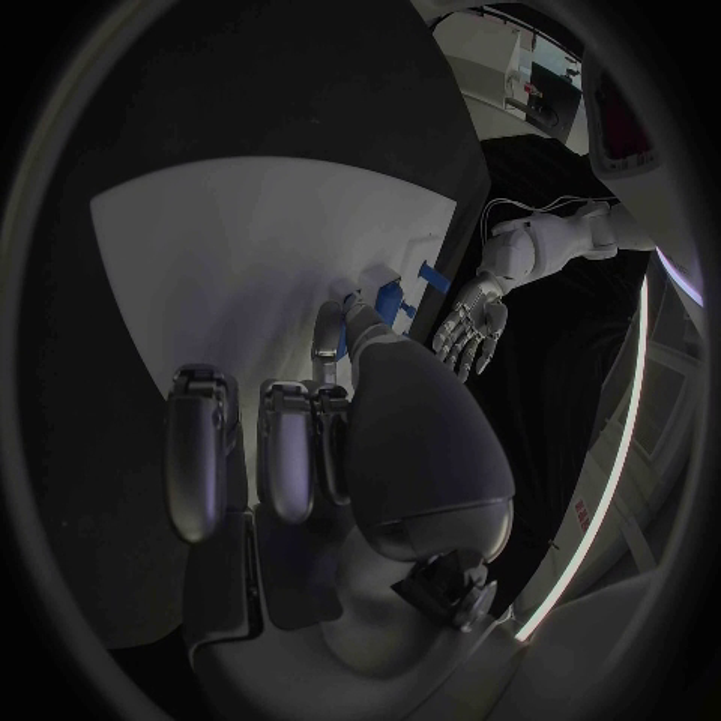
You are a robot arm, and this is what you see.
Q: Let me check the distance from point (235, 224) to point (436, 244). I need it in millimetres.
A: 316
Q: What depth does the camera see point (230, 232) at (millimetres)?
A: 70
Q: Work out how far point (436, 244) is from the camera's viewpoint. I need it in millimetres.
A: 300
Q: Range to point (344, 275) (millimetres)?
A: 154
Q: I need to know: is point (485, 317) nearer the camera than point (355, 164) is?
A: no
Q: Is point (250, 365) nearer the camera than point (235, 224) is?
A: no
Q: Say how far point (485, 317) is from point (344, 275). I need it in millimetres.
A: 342
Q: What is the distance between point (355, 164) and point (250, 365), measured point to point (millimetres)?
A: 121
